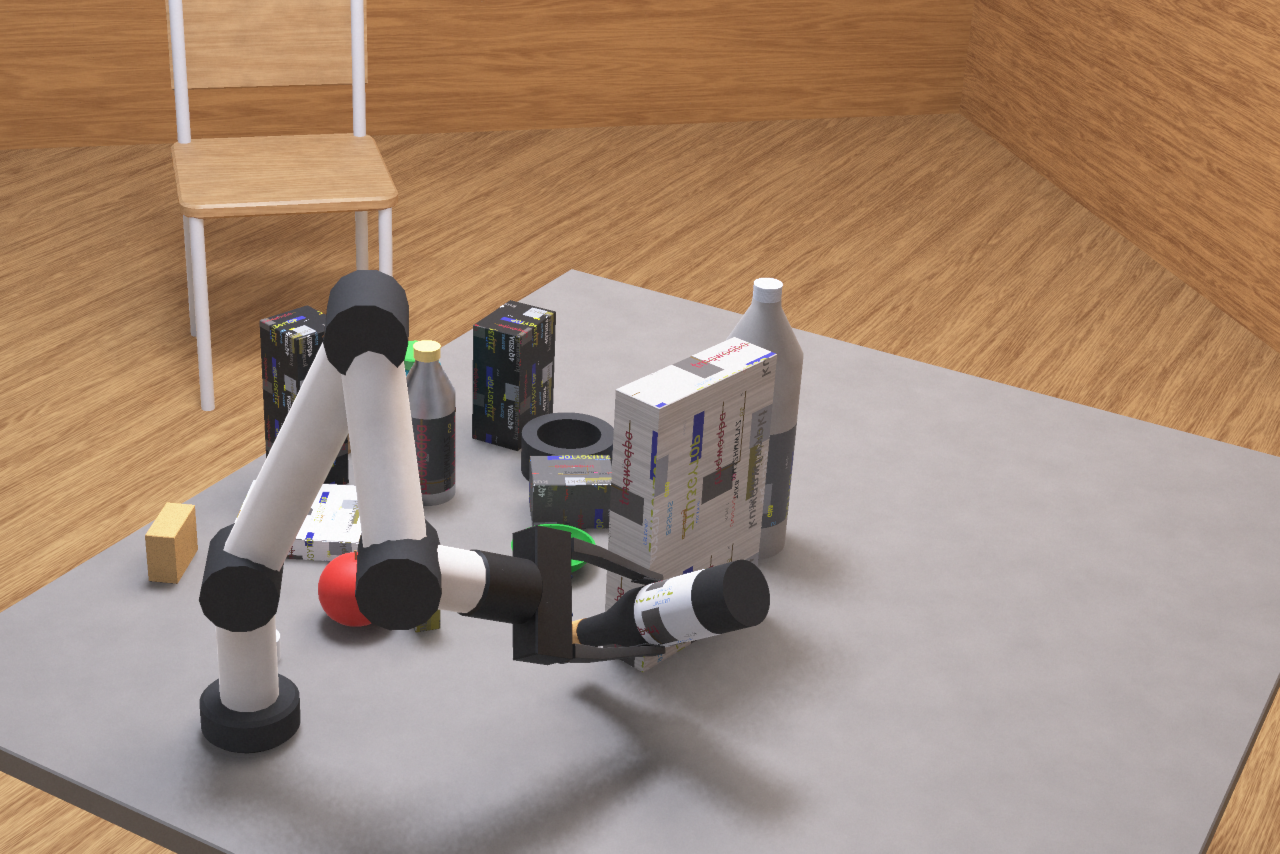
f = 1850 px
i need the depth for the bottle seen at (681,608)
Looks like 1.65 metres.
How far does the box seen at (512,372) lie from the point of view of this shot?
Depth: 2.19 metres.
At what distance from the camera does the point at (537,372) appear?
About 2.23 metres from the camera.
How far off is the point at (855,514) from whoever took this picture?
It's roughly 2.14 metres from the lens.
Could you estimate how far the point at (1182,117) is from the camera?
4.76 metres.
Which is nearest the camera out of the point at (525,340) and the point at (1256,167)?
The point at (525,340), it seems.
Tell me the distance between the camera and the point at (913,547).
2.08 metres or so.
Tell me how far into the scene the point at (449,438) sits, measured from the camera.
It's roughly 2.08 metres from the lens.
